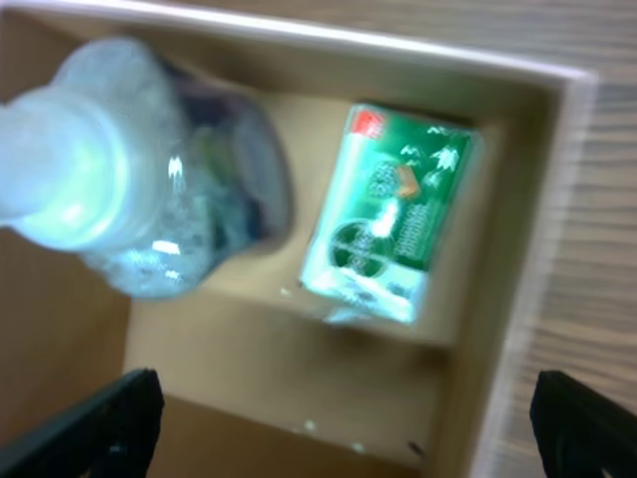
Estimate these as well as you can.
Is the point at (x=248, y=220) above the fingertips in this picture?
Yes.
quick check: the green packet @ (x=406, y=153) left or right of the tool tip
Right, judging by the image.
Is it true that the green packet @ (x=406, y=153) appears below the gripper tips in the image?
No.
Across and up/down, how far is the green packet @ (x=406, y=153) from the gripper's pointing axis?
Move 28 millimetres to the right and 27 millimetres up.
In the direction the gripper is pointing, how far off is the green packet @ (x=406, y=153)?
About 111 millimetres along the axis.
